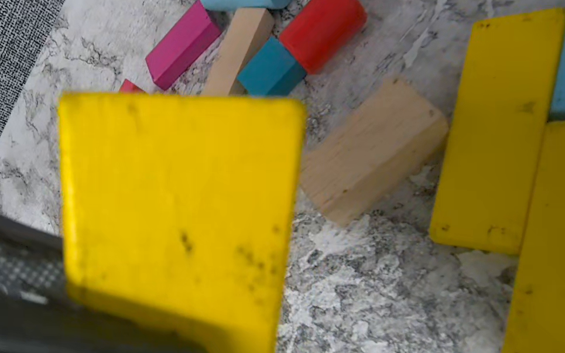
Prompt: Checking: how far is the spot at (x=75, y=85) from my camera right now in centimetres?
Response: 40 centimetres

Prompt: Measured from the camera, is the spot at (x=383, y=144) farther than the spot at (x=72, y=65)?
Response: no

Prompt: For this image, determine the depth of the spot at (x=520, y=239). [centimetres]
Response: 18 centimetres

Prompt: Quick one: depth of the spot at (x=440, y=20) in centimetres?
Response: 24 centimetres

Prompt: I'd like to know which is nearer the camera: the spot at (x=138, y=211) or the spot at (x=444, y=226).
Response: the spot at (x=138, y=211)

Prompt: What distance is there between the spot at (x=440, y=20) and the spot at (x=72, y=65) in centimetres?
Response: 35 centimetres

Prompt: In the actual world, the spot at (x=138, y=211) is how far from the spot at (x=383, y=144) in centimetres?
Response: 16 centimetres

